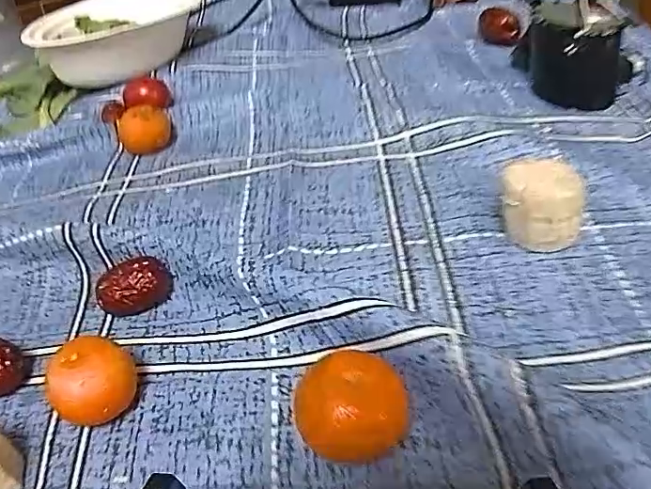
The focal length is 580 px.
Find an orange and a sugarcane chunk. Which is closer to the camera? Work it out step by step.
Orange: at (350, 404), depth ≈ 16.0 cm
Sugarcane chunk: at (541, 202), depth ≈ 20.9 cm
Compare the depths: 16.0 < 20.9
Closer: orange
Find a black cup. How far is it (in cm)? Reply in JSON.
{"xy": [574, 59], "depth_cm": 28.2}
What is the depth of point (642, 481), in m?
0.132
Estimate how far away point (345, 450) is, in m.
0.162
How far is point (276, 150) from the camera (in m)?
0.300
